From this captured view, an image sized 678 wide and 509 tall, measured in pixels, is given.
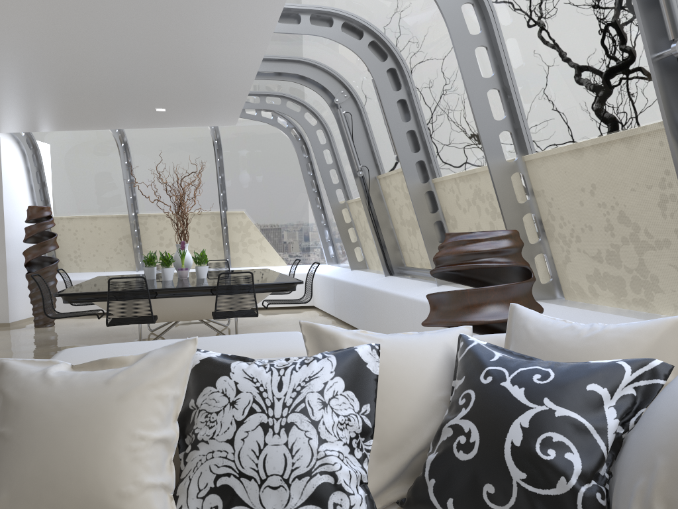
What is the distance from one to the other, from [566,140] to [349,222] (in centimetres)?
509

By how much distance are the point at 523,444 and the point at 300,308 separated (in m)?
8.85

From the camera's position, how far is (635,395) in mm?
1440

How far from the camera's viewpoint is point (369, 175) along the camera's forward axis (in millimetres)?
6839

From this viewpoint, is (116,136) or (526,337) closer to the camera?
(526,337)

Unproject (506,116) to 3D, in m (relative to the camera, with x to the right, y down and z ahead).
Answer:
(1.15, -0.95, 4.02)

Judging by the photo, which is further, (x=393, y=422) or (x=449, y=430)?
(x=393, y=422)

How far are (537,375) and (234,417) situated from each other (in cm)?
78

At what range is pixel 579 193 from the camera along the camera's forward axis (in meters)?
3.59

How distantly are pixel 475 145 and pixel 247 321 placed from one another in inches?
203

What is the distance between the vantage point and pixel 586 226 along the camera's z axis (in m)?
3.63

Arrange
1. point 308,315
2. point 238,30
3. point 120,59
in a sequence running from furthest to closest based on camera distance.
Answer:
point 308,315 → point 120,59 → point 238,30

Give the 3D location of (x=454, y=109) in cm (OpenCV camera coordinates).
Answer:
(95, -119, 482)

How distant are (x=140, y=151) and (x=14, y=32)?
17.6 feet

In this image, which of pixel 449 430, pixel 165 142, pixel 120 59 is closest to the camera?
pixel 449 430

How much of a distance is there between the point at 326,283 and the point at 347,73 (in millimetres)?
3533

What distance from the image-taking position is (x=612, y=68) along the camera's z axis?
3.11m

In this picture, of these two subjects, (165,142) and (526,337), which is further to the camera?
(165,142)

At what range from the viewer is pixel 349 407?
157 cm

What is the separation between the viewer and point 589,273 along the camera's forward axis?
376 cm

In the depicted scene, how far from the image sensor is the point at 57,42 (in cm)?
486

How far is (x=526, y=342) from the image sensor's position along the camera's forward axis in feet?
6.12

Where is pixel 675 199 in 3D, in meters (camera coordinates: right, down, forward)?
(1.67, -0.27, 2.92)
